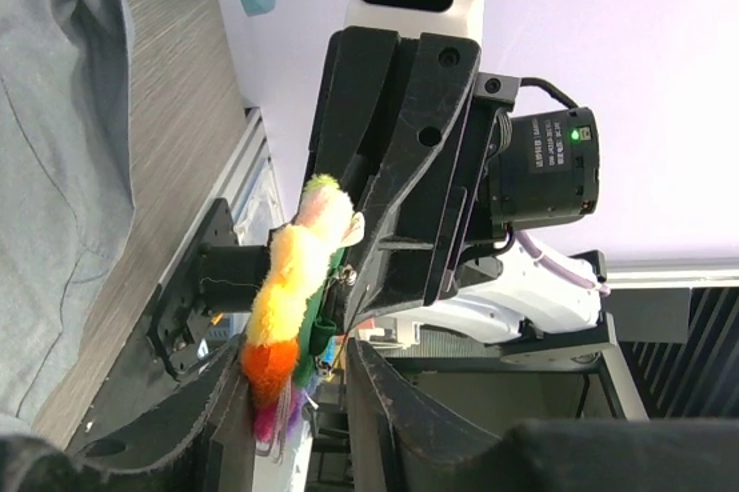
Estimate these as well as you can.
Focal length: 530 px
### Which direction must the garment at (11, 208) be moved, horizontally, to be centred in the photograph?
right

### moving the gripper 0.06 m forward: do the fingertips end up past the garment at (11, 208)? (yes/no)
no

